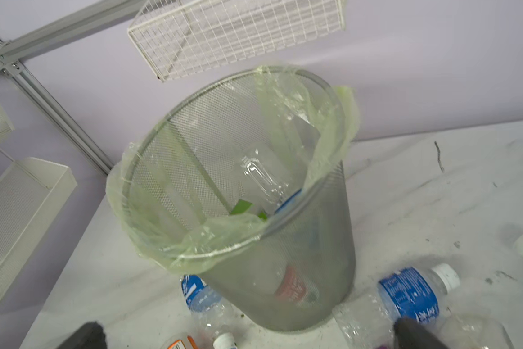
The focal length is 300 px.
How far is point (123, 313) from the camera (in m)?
0.59
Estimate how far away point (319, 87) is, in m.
0.34
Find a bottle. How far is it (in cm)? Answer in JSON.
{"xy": [408, 295], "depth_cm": 37.4}
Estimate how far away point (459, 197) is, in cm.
48.9
